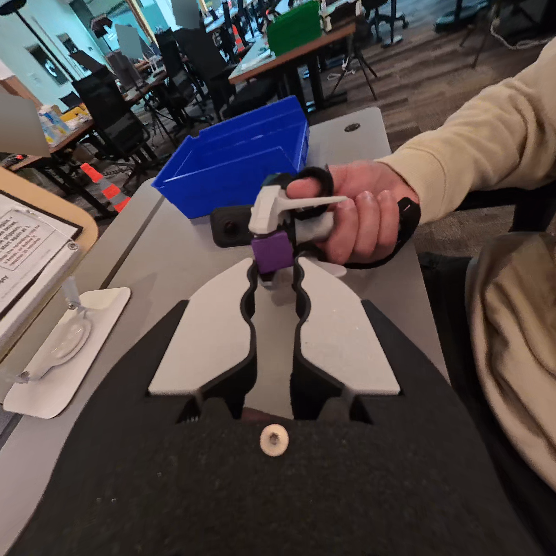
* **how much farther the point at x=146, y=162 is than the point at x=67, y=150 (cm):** 91
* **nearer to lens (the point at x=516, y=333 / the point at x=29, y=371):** point at x=516, y=333
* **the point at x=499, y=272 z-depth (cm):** 32
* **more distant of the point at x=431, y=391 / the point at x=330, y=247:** point at x=330, y=247
